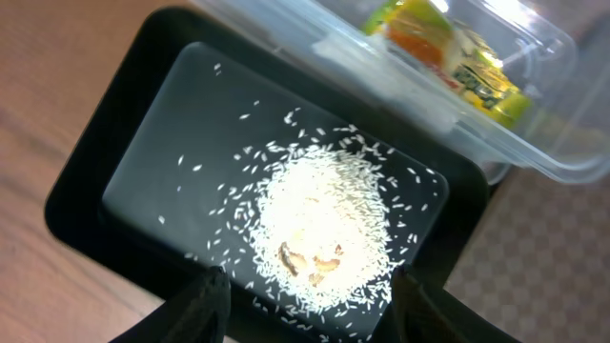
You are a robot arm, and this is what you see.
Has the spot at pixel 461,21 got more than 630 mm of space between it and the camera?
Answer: No.
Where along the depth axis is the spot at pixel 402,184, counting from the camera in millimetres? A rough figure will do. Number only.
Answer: 249
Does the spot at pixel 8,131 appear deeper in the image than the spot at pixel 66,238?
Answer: Yes.
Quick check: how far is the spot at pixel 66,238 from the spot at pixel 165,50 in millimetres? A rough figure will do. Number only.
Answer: 156
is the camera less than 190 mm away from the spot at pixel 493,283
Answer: No.
